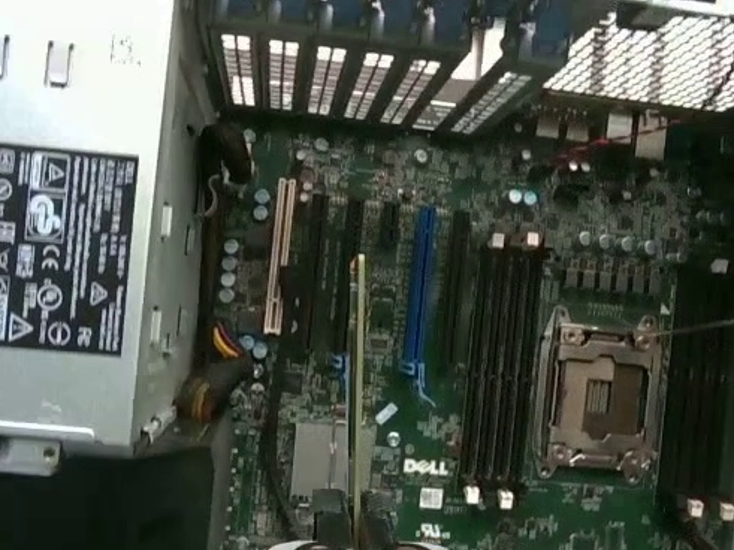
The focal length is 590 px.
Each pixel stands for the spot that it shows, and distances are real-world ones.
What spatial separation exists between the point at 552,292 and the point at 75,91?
0.916ft

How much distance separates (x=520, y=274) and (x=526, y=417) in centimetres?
8.5

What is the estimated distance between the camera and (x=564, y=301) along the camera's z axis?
36.3cm

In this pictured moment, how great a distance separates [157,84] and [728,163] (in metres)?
0.351

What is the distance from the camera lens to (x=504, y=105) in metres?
0.299

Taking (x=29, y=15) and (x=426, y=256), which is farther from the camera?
(x=426, y=256)

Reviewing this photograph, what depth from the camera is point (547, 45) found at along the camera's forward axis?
0.249 m

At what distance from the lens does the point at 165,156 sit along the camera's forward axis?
0.197 metres

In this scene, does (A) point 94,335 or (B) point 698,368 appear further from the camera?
(B) point 698,368

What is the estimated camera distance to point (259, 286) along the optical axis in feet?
1.099

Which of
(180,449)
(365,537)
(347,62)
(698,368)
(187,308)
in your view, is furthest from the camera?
(698,368)

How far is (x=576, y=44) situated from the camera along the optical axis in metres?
0.276

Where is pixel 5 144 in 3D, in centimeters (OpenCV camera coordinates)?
(-11.5, -4.2, 18.0)

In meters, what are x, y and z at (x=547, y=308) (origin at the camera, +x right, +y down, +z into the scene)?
(0.108, 0.021, 0.361)

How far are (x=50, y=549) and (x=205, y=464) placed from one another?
5.7 cm

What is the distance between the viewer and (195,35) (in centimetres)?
23.4

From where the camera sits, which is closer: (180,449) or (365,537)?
(365,537)

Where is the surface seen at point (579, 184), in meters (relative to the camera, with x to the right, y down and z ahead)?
(0.126, -0.053, 0.363)

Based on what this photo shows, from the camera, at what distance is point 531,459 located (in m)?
0.354

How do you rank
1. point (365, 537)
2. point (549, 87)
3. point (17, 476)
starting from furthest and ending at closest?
1. point (549, 87)
2. point (17, 476)
3. point (365, 537)

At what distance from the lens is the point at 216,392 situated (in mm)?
261

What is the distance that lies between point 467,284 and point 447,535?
149 mm

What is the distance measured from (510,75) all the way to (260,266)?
0.163 m
